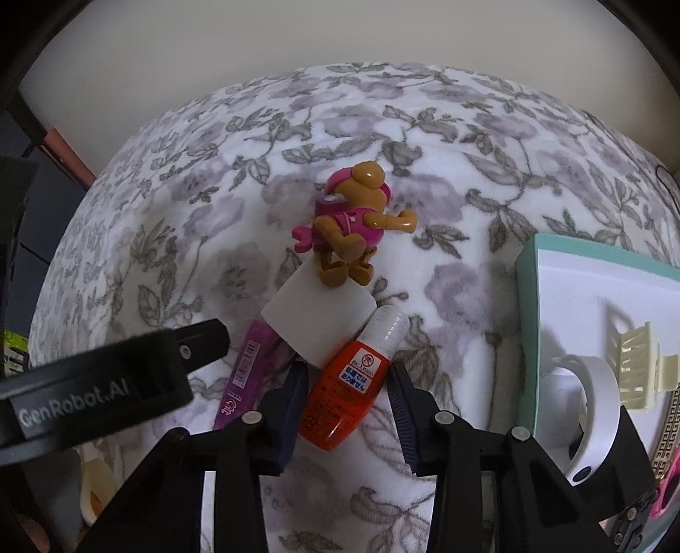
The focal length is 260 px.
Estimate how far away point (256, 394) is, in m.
0.13
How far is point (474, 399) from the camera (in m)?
0.11
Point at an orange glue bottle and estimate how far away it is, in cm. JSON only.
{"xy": [348, 386], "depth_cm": 11.1}
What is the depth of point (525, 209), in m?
0.14
